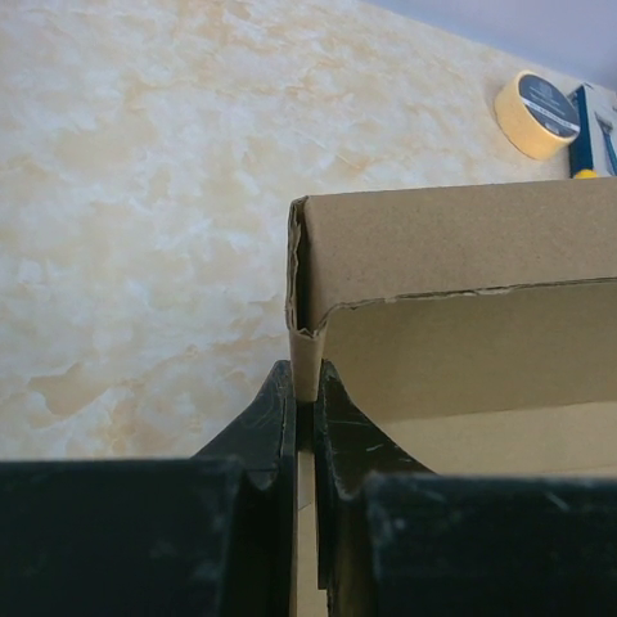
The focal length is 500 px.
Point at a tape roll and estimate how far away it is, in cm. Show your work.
Location: (536, 116)
Edges: (505, 86), (564, 145)
Size in pixels = sqrt((564 - 505)^2 + (145 - 86)^2) = 83 px
True size ≈ 10.0 cm
Depth = focal length * true size / size in pixels = 500 * 10.0 / 83 = 60.2 cm
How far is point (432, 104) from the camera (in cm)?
56.5
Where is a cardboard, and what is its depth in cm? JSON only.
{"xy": [517, 328], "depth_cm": 15.4}
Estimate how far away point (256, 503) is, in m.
0.043
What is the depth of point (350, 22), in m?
0.560
